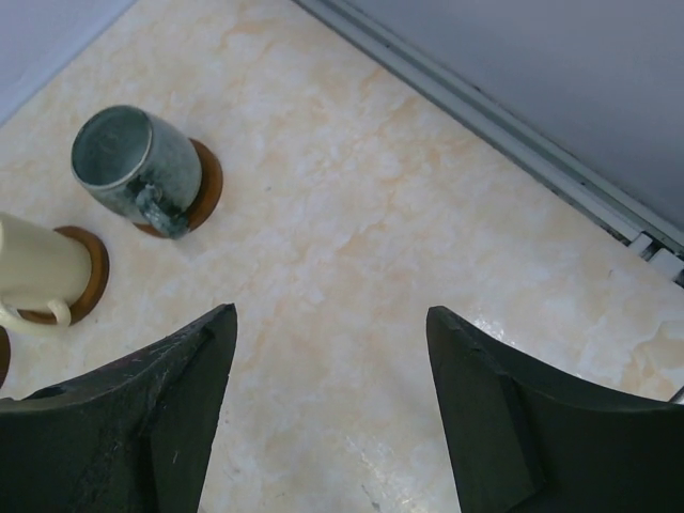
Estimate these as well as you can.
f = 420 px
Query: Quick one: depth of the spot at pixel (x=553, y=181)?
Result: About 35.5 centimeters.
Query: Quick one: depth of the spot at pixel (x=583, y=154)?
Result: About 34.8 centimeters.
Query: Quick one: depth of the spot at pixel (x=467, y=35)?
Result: About 35.3 centimeters.
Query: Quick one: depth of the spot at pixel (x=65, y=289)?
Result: About 39.9 centimeters.
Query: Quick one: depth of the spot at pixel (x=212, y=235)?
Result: About 41.5 centimeters.
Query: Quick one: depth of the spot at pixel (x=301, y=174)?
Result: About 41.2 centimeters.
